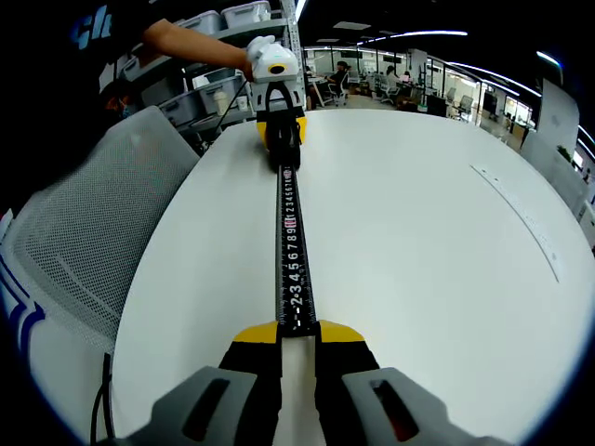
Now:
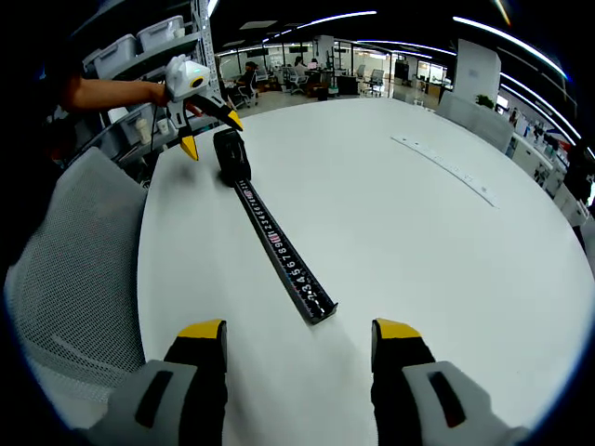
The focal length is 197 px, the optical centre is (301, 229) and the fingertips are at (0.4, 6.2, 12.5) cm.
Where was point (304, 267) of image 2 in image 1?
[305, 264]
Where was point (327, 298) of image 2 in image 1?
[312, 311]
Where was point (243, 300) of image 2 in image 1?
[229, 288]
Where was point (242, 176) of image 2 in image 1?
[289, 161]
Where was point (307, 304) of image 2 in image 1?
[284, 307]
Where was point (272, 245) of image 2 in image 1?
[283, 230]
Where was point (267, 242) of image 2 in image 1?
[279, 224]
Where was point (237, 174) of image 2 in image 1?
[285, 159]
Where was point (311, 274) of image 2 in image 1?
[309, 275]
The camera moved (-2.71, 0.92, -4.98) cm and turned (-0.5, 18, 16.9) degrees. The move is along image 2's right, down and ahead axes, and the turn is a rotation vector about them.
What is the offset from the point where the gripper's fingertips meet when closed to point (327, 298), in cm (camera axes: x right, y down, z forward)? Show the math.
Same point in image 1: (312, 311)
Lens distortion: too large to triangulate
Depth ≈ 16.4 cm
Right of the camera ≈ 2.3 cm
Down from the camera ≈ 6.1 cm
Offset = (right, down, depth) - fingertips = (2.3, 6.1, 16.4) - (0.4, 6.2, 12.5) = (1.9, -0.1, 3.9) cm
If I closed now, would that point be between the fingertips? no
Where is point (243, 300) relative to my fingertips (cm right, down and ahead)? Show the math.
Same point in image 1: (229, 288)
Lens distortion: small
Without the rotation = (229, 288) rotated by (0.5, -18, -16.9) degrees = (174, 328)
Parallax in x = 174 - 243 = -69 px
Pixels from centre = 174 - 301 = -127 px
Depth = (focal length * move right - pixels from centre * move ahead) / parallax = (197 * (-2.71) - (-127) * (-4.98)) / (-69) = (-533.87 - 632.46) / (-69) = -1166.33 / (-69) = 16.9 cm
Right of the camera ≈ -5.4 cm
Down from the camera ≈ 6.7 cm
Offset = (right, down, depth) - fingertips = (-5.4, 6.7, 16.9) - (0.4, 6.2, 12.5) = (-5.8, 0.5, 4.4) cm
If I closed now, would that point be between the fingertips? no
